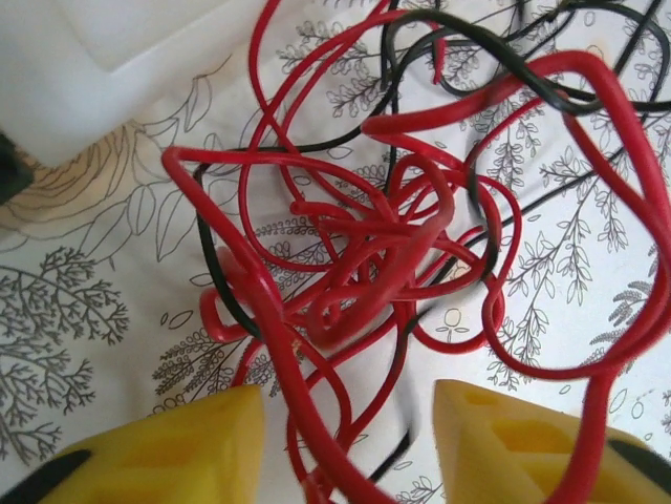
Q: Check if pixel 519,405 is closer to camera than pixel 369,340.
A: Yes
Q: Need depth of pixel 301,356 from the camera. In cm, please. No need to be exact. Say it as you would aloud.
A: Ten centimetres
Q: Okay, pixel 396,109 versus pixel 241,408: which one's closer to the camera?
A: Pixel 241,408
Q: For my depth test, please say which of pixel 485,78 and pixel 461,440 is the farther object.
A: Pixel 485,78
